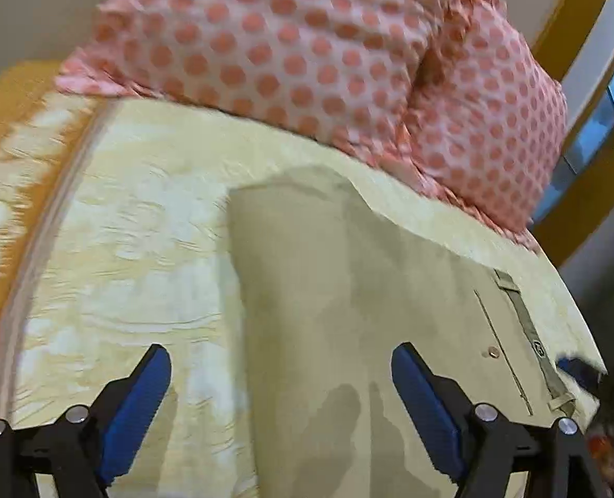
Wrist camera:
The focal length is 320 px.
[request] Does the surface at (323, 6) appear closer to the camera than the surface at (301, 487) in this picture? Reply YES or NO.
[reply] NO
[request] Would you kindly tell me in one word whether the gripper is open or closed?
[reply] Open
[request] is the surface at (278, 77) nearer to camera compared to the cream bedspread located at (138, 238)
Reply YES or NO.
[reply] NO
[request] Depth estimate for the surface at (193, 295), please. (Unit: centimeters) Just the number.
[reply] 16.8
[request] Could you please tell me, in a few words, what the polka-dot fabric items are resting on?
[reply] On the bed
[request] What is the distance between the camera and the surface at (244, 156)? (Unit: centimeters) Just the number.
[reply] 29.3
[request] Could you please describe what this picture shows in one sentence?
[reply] A khaki garment with a zipped pocket lies on a cream patterned bedspread near pink polka-dot pillows, with black and blue gripper fingers at the bottom of the view.
